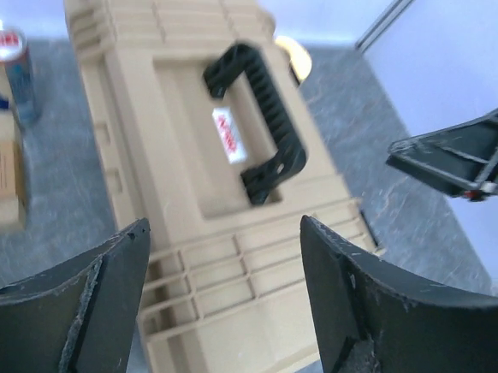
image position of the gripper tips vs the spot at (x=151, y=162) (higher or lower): lower
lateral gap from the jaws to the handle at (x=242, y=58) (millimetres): right: 15
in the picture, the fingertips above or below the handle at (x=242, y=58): below
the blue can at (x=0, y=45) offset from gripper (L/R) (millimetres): left: 244
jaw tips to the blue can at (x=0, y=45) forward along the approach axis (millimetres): 265
